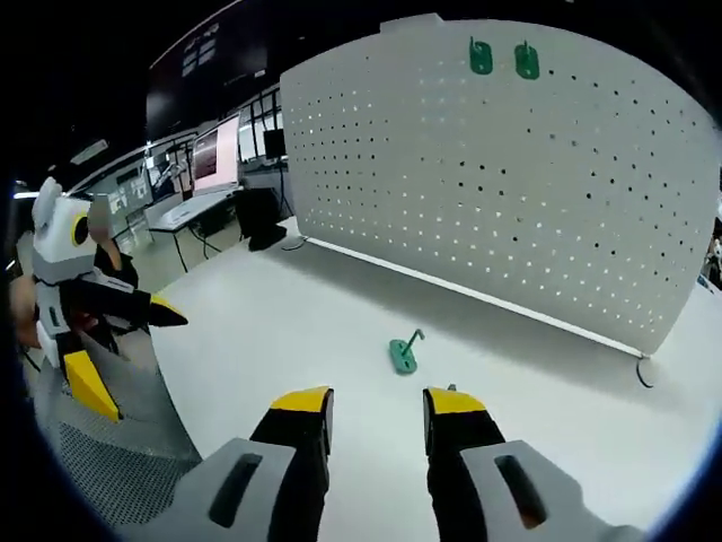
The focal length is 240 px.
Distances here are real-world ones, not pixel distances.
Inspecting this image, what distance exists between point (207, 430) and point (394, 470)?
0.19 meters

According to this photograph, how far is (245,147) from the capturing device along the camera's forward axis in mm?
4354

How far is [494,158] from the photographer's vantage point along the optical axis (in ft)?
0.71

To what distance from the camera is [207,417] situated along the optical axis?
0.17 meters

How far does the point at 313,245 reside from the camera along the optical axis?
0.49 metres

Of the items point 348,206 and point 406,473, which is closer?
point 406,473

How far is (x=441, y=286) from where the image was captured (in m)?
0.35

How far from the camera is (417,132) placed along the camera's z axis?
0.25 m

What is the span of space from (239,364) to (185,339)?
127 mm

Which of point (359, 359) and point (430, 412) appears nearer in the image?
point (430, 412)

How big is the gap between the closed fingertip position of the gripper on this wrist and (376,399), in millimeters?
99

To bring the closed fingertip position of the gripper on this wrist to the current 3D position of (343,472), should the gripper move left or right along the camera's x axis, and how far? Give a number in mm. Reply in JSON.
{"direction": "left", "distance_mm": 37}

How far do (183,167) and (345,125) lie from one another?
4516 millimetres

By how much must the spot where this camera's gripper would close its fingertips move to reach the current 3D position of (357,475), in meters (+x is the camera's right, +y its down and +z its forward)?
(-0.026, 0.104, 0.014)

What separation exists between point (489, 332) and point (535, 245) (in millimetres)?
120

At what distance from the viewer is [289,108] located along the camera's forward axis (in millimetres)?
348

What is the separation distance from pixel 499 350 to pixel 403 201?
231mm

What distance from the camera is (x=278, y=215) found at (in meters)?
2.35

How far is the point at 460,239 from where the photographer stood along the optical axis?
0.29 meters

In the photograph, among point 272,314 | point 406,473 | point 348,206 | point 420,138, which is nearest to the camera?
point 406,473

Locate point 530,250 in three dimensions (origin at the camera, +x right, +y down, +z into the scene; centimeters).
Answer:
(18.6, -3.2, 24.0)

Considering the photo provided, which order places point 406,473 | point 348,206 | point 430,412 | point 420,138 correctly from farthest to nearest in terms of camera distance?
1. point 348,206
2. point 420,138
3. point 406,473
4. point 430,412

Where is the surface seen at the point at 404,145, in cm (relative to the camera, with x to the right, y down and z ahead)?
(3.8, -17.1, 27.3)

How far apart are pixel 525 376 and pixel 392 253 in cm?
26.4

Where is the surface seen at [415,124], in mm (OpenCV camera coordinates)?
(50, -189, 249)

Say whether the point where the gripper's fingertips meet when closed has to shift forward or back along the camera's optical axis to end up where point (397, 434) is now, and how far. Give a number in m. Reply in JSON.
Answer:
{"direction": "forward", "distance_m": 0.047}

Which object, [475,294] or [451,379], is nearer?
[451,379]
